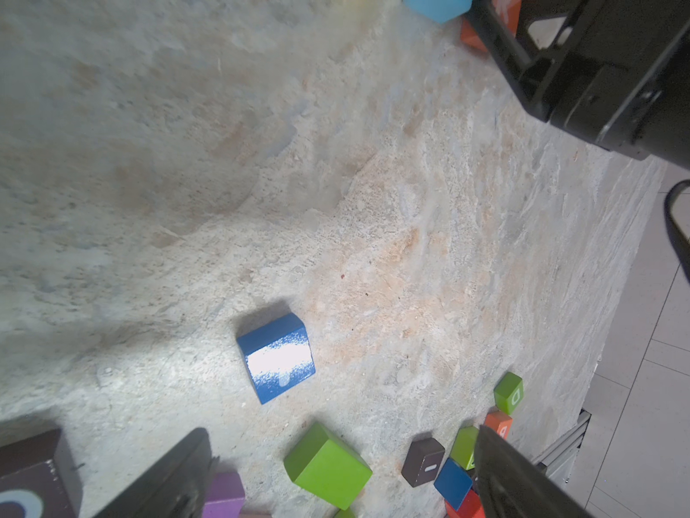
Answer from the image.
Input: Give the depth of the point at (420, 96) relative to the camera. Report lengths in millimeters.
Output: 159
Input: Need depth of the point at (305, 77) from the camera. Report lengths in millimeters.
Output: 123
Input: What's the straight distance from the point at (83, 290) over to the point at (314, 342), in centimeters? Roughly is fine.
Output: 10
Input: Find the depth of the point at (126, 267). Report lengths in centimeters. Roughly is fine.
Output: 10
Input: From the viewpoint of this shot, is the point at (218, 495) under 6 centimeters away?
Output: no
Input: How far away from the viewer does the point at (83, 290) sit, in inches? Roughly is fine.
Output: 4
